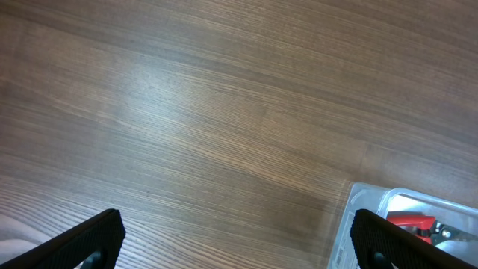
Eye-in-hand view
**Question:** sideways move needed to align with the pliers? Tell me briefly.
**Answer:** Looks like 290 mm right.

**Question:** what's the forward distance to the pliers from the fingertips along the gripper's axis
Tell me briefly.
**Answer:** I'd say 188 mm.

**Question:** In the gripper's frame, where vertically is the pliers compared with the gripper's line of pointing? Tell me briefly.
**Answer:** You need 214 mm down.

